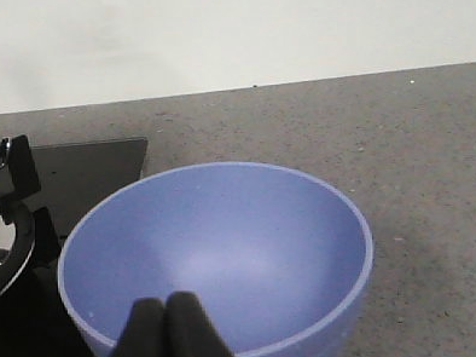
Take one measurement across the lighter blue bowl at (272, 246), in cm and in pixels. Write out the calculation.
True size ≈ 14.7 cm
Opposite edges: (70, 236), (360, 302)
Apparent size = √((360 - 70)² + (302 - 236)²) = 297 px
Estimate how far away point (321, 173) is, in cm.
46.2
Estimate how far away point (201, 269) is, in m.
0.358
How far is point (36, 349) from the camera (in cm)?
34.1
